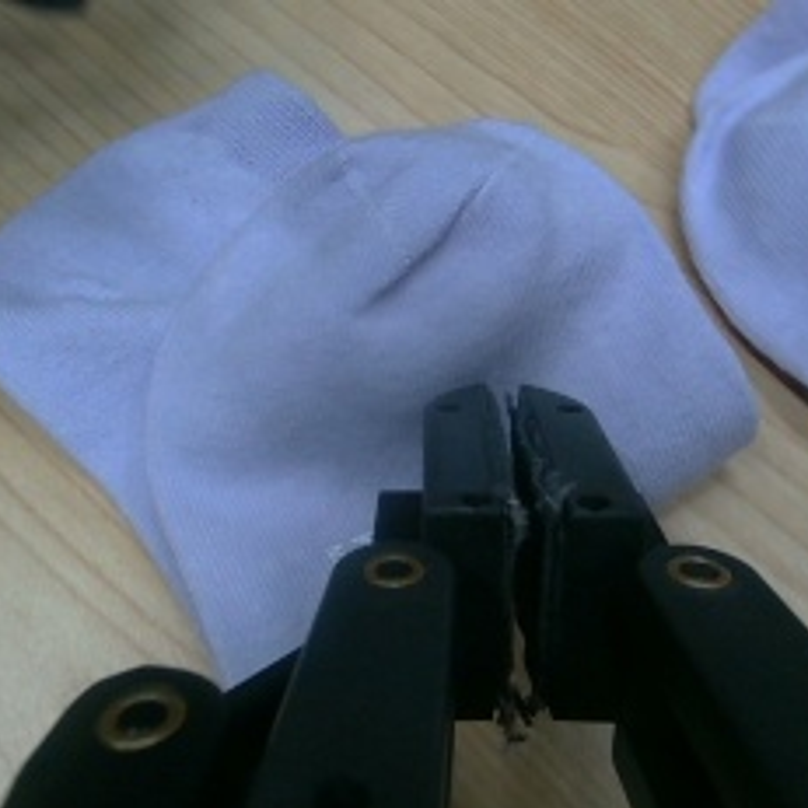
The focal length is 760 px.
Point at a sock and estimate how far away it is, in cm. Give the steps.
Pixel: (145, 348)
Opposite edges: (114, 495), (613, 185)
Size in the image = sqrt((613 - 114)^2 + (495 - 185)^2) = 587 px
Physical size ≈ 8.4 cm
Distance from the camera = focal length * physical size / size in the image = 760 * 8.4 / 587 = 10.9 cm
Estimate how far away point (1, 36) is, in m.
0.155
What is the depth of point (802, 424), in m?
0.121
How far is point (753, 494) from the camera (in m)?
0.116
